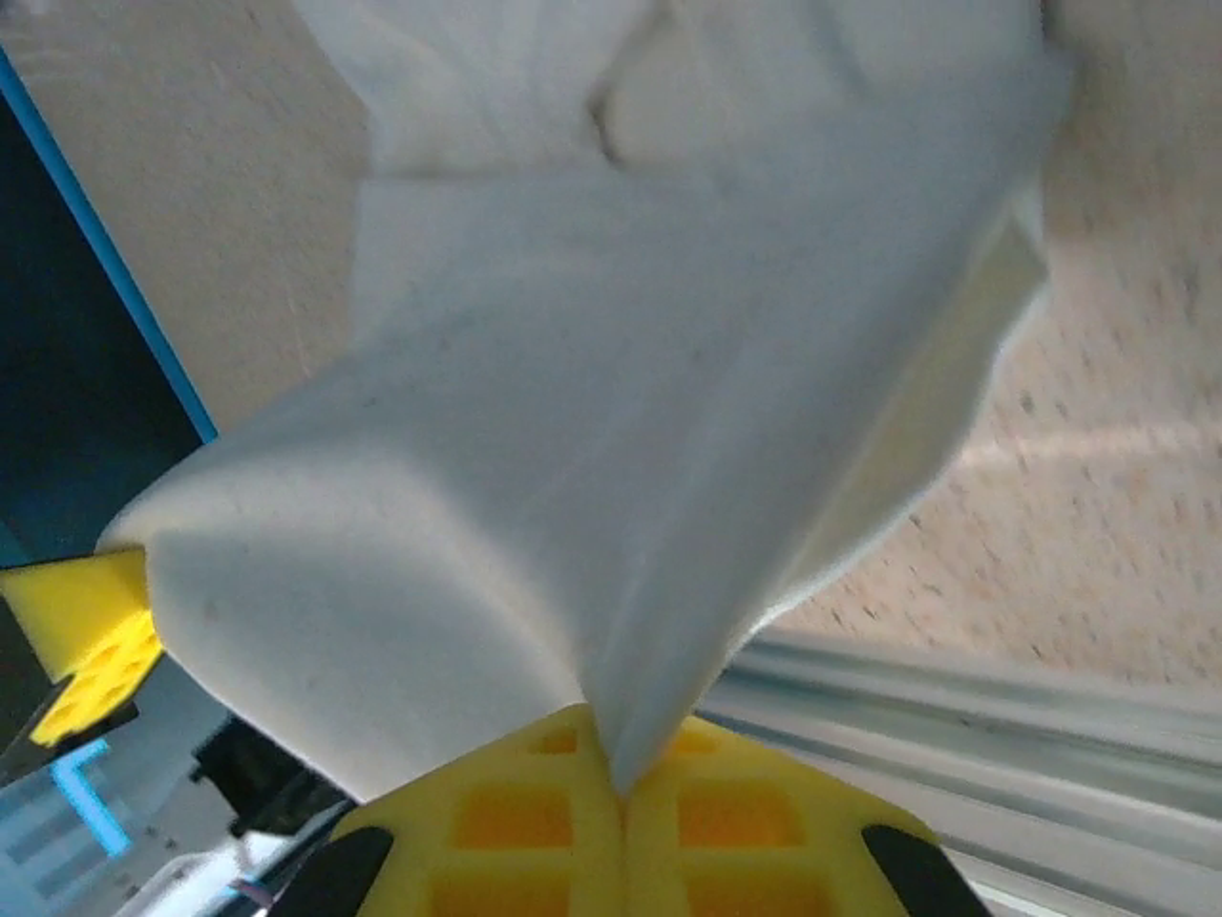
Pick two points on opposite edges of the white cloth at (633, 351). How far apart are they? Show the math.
True size ≈ 19.5 cm
Edges: (321, 770), (809, 116)
Size in the image = √((809 - 321)² + (770 - 116)²) = 816 px
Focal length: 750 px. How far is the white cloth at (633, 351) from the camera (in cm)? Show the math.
Distance = focal length × true size / size in the image = 750 × 19.5 / 816 = 17.9 cm
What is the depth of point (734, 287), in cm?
18.6
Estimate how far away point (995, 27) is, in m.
0.15
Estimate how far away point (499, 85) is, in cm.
24.2
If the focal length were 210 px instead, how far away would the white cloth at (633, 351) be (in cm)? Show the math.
Distance = focal length × true size / size in the image = 210 × 19.5 / 816 = 5.0 cm
